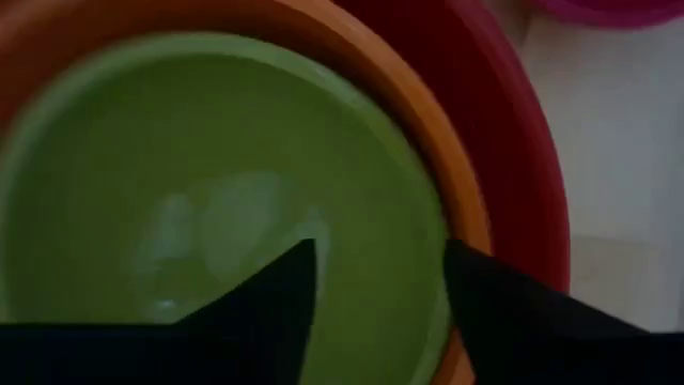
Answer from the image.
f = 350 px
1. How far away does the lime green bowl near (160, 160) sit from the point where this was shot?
Roughly 16.8 centimeters from the viewpoint.
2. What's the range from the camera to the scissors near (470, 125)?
I can't find the scissors in this picture.
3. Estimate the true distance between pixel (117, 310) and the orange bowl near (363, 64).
roughly 15.6 centimeters
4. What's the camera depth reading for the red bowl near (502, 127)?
Looks like 11.2 centimeters.
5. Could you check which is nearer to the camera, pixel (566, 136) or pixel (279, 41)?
Pixel (279, 41) is closer to the camera.
